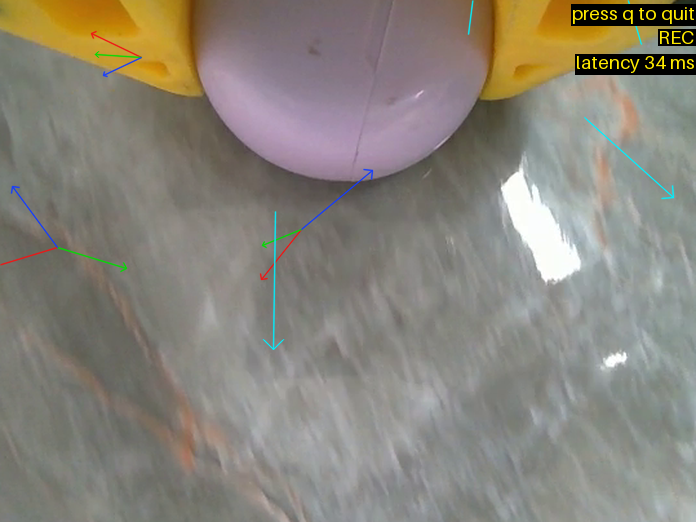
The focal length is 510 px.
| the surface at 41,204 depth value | 9.3 cm |
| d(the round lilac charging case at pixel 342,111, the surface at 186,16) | 2.5 cm |
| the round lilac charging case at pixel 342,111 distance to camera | 7.5 cm |
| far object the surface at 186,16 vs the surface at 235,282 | the surface at 235,282 |
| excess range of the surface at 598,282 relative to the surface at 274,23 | 2.1 cm |
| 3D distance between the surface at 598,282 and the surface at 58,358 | 10.0 cm |
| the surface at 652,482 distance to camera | 9.0 cm |
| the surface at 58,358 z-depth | 9.0 cm |
